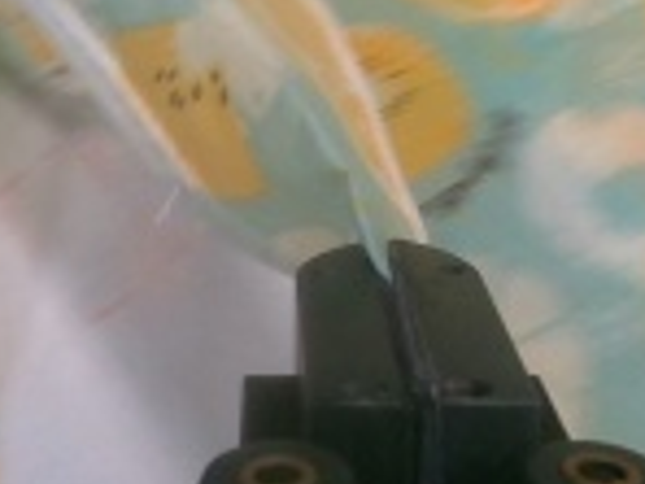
> Give the depth of the surface at (54, 403) relative to the camera.
Options: 27.8 cm | 18.7 cm | 12.6 cm
18.7 cm
> What is the depth value of the surface at (586, 172)?
Options: 5.9 cm | 10.7 cm | 19.2 cm
19.2 cm
> How far does the surface at (538, 460) lie from the point of view of this shot?
Options: 62.7 cm | 7.5 cm | 30.9 cm | 15.2 cm
7.5 cm
> The surface at (71, 460) is how far from the camera?
Options: 18.1 cm | 11.5 cm
18.1 cm
> Along the viewing direction, how far away is the surface at (15, 442)?
Options: 30.1 cm | 49.2 cm | 18.4 cm | 80.4 cm
18.4 cm
> Need depth of the surface at (84, 132) from the camera.
Options: 62.1 cm | 21.9 cm | 36.8 cm | 104.8 cm
21.9 cm
